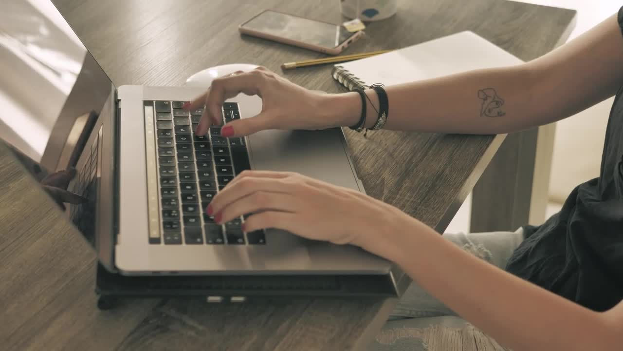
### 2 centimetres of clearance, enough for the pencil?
yes

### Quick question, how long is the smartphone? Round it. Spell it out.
fifteen centimetres

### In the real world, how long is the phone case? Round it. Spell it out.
fifteen centimetres

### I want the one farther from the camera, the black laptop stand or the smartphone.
the smartphone

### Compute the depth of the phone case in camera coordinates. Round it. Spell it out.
one hundred eighteen centimetres

